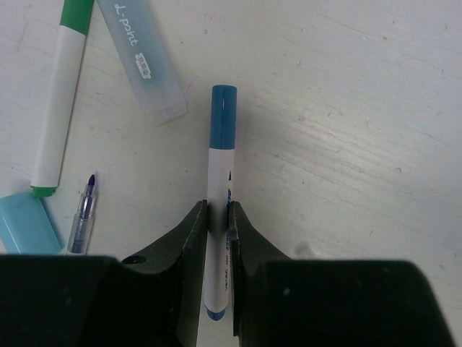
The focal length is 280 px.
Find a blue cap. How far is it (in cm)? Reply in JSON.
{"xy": [224, 94], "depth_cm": 13.1}
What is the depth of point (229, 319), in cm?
16.3
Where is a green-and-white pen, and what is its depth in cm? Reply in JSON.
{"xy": [76, 16], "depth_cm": 14.4}
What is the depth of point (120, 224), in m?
0.16
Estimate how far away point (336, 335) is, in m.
0.03
